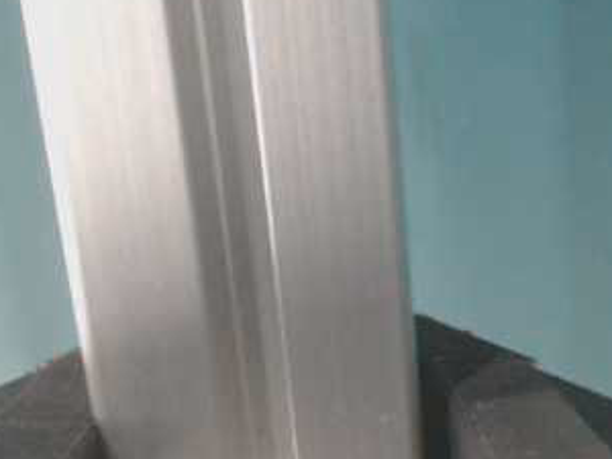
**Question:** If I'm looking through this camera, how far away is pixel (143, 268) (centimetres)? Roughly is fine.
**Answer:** 11 cm

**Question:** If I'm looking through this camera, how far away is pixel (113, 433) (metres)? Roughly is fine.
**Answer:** 0.11 m

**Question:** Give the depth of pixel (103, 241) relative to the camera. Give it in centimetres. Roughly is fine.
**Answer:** 11 cm

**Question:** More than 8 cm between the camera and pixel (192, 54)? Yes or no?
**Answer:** Yes

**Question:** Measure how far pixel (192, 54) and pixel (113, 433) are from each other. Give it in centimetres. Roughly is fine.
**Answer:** 3 cm

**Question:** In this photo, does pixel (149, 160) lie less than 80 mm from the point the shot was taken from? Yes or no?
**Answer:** No

